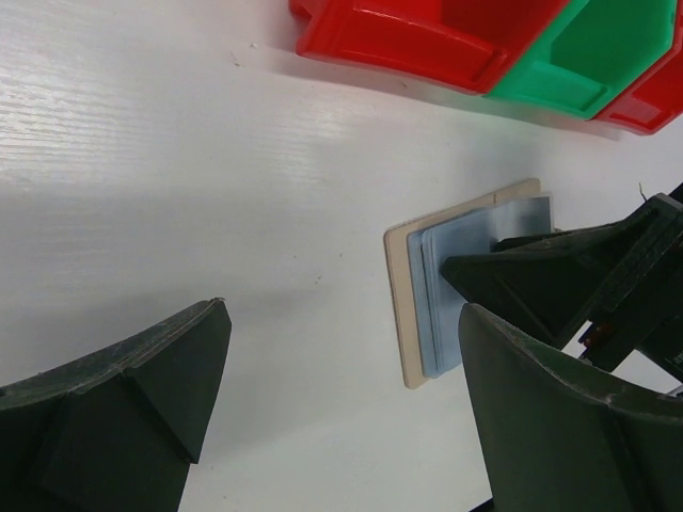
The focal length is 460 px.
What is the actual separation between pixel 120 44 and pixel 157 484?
153 millimetres

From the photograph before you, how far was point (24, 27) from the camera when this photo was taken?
156 millimetres

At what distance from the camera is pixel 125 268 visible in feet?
0.602

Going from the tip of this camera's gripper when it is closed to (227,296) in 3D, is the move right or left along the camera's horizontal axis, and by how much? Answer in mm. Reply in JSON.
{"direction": "left", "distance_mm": 51}

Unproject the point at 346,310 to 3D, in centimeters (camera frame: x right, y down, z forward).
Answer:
(0.3, 3.0, 25.3)

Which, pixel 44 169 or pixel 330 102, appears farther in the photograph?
pixel 330 102

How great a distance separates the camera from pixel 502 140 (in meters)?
0.318

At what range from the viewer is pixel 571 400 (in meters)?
0.070

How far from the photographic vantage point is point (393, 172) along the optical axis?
0.262 m

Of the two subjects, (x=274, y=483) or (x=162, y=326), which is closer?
(x=162, y=326)

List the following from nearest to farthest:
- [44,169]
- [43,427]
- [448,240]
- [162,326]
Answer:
1. [43,427]
2. [162,326]
3. [44,169]
4. [448,240]

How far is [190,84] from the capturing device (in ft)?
0.621

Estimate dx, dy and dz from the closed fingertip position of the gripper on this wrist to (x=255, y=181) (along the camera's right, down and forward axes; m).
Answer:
(-0.039, -0.052, 0.062)

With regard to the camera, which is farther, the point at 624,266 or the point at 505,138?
the point at 505,138

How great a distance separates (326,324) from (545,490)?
0.173 m

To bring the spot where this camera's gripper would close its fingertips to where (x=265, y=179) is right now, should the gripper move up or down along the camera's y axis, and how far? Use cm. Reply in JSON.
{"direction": "up", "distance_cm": 5.3}

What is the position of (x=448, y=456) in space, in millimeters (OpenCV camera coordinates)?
(77, 144, 327)

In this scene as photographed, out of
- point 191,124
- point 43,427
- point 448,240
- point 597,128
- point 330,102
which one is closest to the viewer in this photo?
point 43,427

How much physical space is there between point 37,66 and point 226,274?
0.102 meters

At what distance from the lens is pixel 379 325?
269 mm

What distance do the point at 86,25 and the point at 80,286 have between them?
0.307 ft

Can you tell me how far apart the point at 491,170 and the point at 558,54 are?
3.66 inches

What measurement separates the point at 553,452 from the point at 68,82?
18.4 cm

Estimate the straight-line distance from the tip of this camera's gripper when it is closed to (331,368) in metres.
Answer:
0.111

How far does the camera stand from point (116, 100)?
17.4cm

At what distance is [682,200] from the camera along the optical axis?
0.778 ft

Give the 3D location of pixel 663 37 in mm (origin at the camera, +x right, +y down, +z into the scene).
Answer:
(199, -135, 278)
